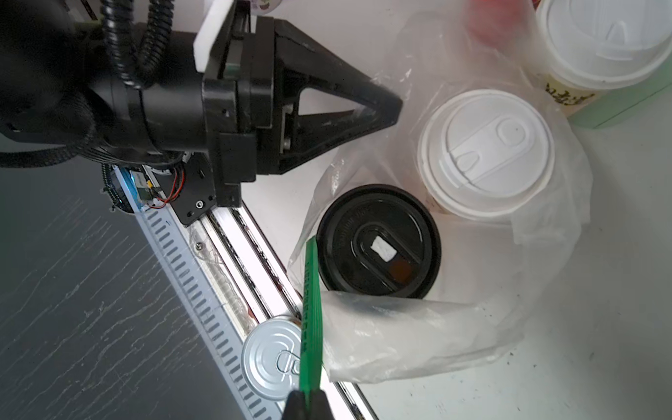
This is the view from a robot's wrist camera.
(1) Distance, the spot at <188, 184> to the spot at <564, 12>? In metres, please.
Solution: 0.412 metres.
(2) The spot at <564, 12> closer than the spot at <188, 184>?
Solution: Yes.
(3) Report the depth value at the spot at <154, 340>. In metres, please.
Solution: 0.401 metres.
(4) What's the range from the camera to the spot at <188, 61>? In metres, please.
Solution: 0.152 metres.
